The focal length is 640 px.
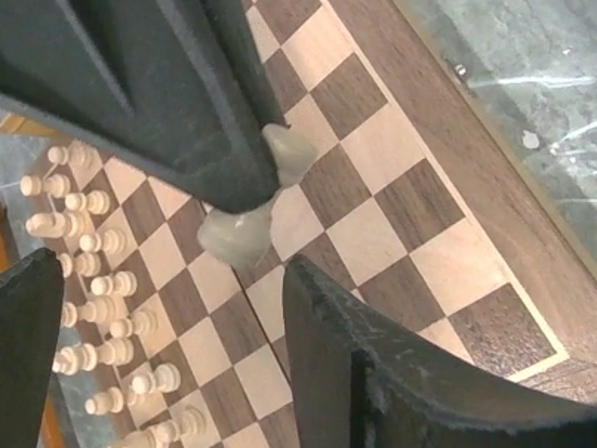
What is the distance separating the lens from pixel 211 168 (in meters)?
0.14

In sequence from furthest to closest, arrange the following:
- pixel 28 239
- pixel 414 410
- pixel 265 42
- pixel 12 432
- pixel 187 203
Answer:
pixel 28 239 > pixel 187 203 > pixel 265 42 > pixel 12 432 > pixel 414 410

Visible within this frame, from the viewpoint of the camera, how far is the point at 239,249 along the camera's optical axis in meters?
0.15

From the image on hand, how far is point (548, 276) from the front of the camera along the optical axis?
0.26m

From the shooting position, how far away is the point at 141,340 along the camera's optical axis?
1.270 feet

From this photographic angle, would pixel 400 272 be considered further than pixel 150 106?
Yes

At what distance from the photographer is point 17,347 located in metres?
0.11

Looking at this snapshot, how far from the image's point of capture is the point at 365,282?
304 mm

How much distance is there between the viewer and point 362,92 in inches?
11.93

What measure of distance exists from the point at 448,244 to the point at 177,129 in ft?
0.57

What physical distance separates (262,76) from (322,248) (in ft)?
0.56

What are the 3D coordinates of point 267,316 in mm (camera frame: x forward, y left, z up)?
(334, 17, -47)

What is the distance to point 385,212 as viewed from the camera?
0.978 ft

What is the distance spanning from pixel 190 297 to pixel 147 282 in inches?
1.44

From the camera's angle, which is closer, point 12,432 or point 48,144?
point 12,432

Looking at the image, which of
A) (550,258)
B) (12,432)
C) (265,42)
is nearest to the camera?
(12,432)

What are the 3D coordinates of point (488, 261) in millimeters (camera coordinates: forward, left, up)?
(274, -75, -15)

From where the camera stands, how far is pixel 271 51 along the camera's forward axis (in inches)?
12.98

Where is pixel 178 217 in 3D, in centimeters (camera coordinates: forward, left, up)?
(36.8, 7.0, 0.4)

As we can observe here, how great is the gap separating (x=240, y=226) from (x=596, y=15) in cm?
20.5

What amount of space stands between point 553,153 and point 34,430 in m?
0.24

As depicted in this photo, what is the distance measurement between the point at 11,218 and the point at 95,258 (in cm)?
15.6
